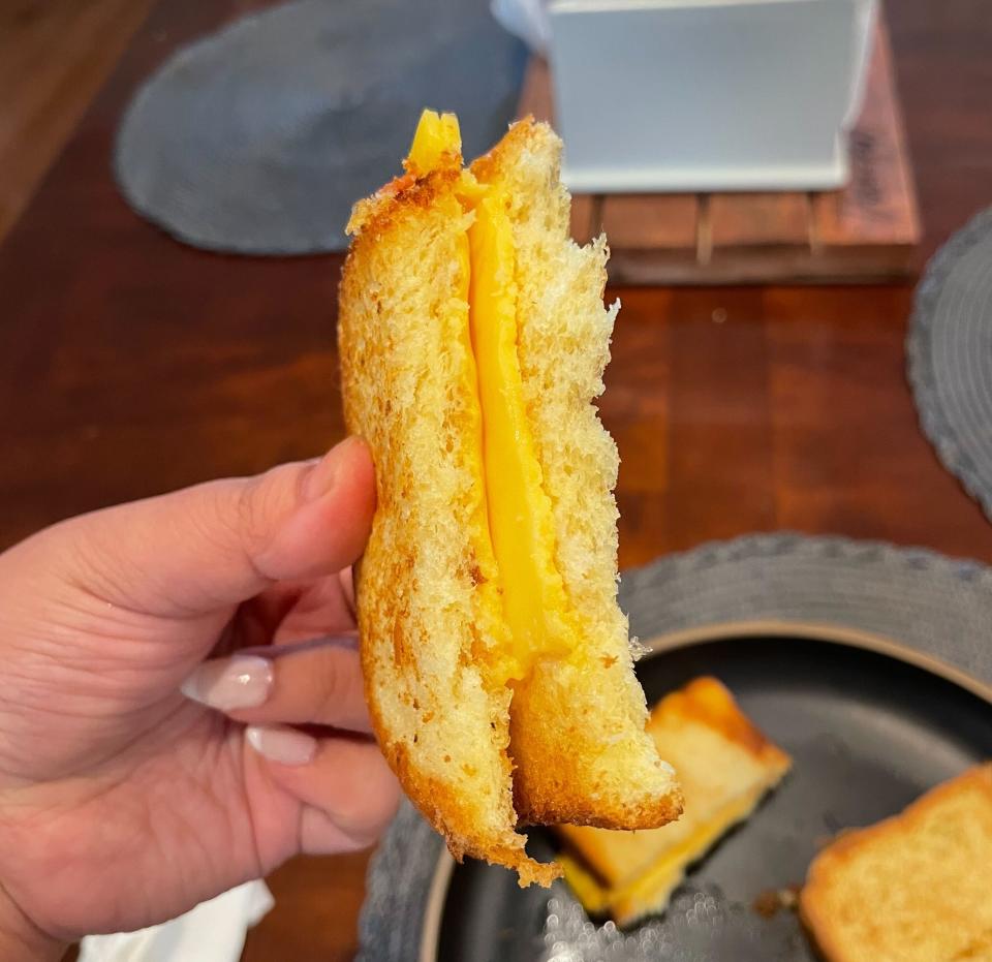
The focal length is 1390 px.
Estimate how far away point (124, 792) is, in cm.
28.3
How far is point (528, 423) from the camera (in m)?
0.217
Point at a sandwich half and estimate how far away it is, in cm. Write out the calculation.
Pixel: (494, 504)
Edges: (453, 117), (530, 881)
Size in pixels = √((530 − 453)² + (881 − 117)²) = 768 px
Actual size ≈ 12.0 cm
Distance from the camera = focal length × actual size / size in pixels = 1390 × 12.0 / 768 = 21.7 cm
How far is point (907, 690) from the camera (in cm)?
28.7
